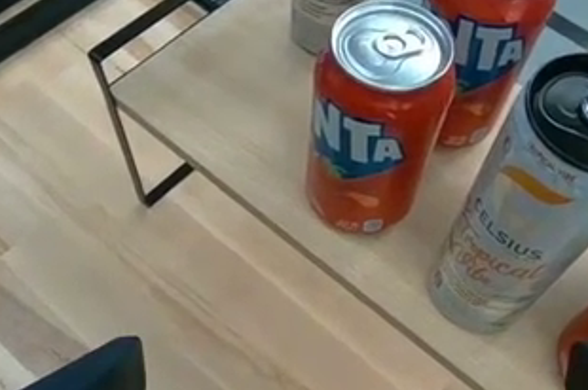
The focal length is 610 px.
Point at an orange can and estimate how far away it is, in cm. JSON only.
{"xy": [384, 69], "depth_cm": 26.4}
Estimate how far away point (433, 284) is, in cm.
34.2
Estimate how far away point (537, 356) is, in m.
0.336
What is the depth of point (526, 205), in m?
0.232
